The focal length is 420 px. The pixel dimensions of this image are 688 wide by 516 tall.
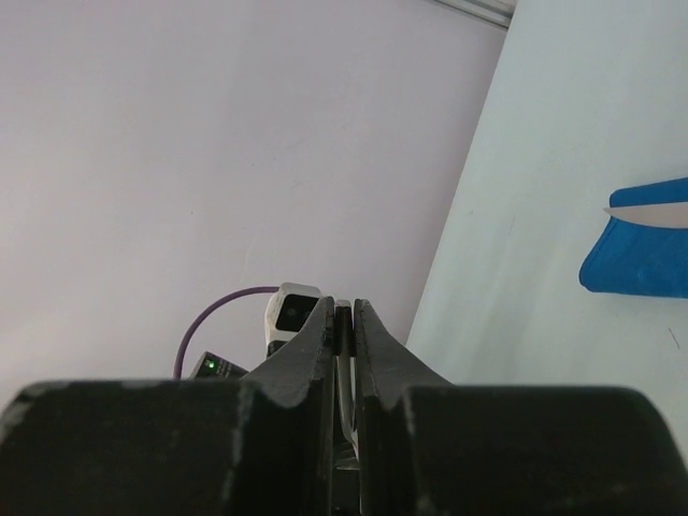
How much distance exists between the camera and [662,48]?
1.163 ft

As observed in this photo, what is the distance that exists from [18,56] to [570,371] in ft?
3.05

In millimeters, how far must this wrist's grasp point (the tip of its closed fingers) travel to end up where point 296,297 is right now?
264

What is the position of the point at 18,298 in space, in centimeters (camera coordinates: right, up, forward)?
(-59.2, -6.7, 74.5)

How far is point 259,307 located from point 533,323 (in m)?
0.50

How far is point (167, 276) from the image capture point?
30.18 inches

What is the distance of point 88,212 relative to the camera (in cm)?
74.0

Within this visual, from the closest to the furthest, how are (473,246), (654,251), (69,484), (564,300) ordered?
1. (69,484)
2. (654,251)
3. (564,300)
4. (473,246)

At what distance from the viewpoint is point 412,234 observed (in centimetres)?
80.1

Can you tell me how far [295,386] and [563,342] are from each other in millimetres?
364

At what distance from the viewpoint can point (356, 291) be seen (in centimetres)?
80.5

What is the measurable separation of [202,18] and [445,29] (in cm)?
43.4

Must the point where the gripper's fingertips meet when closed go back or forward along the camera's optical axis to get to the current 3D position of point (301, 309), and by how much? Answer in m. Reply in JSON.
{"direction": "forward", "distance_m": 0.257}

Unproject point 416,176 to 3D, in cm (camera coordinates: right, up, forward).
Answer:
(12.7, 15.8, 78.9)

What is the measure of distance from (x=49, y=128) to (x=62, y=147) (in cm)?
3.7

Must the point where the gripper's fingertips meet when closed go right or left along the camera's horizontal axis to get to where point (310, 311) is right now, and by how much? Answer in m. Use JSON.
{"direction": "left", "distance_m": 0.036}

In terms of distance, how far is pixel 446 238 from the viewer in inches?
29.63

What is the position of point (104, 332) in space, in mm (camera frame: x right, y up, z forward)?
(-449, -132, 767)

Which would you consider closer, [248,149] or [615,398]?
[615,398]

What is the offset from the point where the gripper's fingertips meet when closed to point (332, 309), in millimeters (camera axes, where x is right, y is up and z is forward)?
(-4, 1, -12)

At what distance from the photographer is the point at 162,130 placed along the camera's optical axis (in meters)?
0.74

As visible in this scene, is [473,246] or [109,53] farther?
[109,53]

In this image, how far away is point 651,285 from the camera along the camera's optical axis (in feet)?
0.90

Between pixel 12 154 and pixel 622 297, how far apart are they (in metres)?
0.91

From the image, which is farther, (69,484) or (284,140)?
(284,140)

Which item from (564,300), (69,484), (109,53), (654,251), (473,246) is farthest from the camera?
(109,53)

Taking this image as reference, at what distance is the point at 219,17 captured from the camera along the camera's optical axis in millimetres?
727
